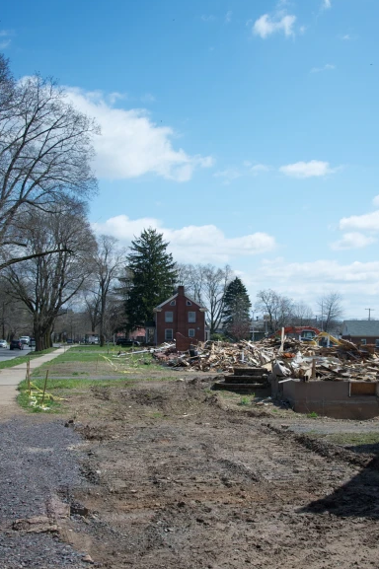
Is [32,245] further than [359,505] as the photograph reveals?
Yes

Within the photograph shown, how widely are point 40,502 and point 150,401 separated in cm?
1241

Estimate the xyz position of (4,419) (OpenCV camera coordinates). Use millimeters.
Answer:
(-4333, 3176, 14683)

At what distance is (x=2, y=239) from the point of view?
29.9m

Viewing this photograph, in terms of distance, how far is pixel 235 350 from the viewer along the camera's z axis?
132ft

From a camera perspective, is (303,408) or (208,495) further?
(303,408)

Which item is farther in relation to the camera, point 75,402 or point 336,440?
point 75,402

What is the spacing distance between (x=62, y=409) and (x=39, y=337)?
48246 millimetres

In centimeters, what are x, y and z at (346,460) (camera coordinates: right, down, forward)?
(271, 302, 1052)

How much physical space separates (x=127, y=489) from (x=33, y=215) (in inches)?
1006

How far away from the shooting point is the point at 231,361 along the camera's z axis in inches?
1433

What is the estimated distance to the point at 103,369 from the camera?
36702 millimetres

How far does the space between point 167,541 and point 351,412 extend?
42.4 ft

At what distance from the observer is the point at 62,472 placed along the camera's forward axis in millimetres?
9144

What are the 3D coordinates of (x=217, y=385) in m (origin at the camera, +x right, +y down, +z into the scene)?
(1.12, 4.02, 24.68)

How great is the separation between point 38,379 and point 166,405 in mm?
9935

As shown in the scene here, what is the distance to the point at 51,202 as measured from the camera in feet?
109

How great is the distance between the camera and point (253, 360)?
32169mm

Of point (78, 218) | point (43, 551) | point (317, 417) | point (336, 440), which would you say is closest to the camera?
point (43, 551)

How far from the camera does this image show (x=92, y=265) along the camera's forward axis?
62.5 metres

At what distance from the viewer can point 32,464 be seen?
31.5ft

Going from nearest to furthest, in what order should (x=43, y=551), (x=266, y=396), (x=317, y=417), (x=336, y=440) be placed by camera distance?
(x=43, y=551) < (x=336, y=440) < (x=317, y=417) < (x=266, y=396)

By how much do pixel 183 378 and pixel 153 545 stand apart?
2467cm
